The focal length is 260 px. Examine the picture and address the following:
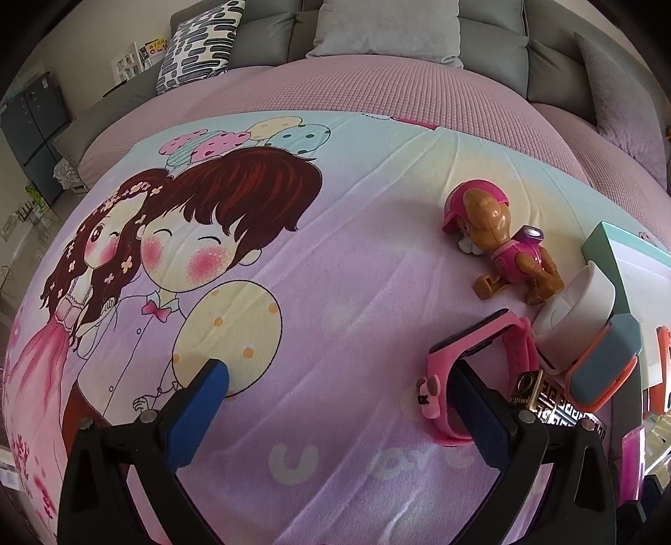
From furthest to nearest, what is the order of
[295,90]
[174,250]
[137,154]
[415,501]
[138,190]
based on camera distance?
[295,90] → [137,154] → [138,190] → [174,250] → [415,501]

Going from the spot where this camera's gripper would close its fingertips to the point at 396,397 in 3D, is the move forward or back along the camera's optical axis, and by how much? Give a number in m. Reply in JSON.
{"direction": "back", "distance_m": 0.031}

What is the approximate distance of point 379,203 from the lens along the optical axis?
0.151 meters

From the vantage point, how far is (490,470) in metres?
0.078

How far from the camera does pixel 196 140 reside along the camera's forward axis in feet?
0.759

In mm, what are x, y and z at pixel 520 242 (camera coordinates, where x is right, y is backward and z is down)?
(99, -109, -25)

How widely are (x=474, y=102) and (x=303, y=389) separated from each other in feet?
1.397

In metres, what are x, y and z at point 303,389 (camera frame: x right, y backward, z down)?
(-0.013, -0.105, 0.044)

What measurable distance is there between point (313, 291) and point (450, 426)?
9.0cm

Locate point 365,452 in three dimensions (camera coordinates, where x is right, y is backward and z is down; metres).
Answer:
(0.013, -0.089, 0.067)

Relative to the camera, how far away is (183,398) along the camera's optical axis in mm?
76

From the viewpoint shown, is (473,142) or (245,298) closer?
(245,298)

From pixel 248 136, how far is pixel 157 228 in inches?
5.09

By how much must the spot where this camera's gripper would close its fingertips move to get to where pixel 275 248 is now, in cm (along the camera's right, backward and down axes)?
(-3.2, -0.9, -5.7)

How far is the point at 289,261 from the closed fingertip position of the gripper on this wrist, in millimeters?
55

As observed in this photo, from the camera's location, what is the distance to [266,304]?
126mm

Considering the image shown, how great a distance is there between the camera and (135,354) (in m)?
0.117

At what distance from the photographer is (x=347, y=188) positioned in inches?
6.30

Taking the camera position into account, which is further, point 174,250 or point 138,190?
point 138,190

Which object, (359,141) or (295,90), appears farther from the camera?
(295,90)

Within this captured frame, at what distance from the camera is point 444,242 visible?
0.133m

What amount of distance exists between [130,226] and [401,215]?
0.705 feet

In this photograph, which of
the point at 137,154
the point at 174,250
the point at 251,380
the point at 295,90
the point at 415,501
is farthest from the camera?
the point at 295,90

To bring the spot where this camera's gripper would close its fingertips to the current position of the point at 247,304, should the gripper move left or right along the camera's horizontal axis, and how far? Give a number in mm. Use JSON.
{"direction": "left", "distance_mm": 44}

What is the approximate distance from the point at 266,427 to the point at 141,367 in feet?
0.279

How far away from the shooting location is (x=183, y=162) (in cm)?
20.4

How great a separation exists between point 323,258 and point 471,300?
0.079m
